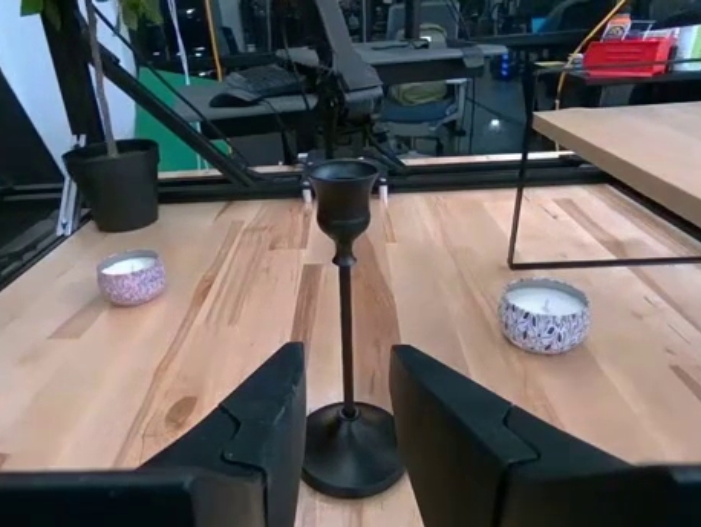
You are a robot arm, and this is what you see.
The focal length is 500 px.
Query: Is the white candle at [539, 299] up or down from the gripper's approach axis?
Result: down
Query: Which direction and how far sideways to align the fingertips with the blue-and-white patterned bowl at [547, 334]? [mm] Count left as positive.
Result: -155
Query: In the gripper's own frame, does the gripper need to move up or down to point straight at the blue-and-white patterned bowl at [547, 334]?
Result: down
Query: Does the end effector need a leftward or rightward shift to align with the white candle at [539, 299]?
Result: right
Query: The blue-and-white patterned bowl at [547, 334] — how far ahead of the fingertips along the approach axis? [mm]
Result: 216
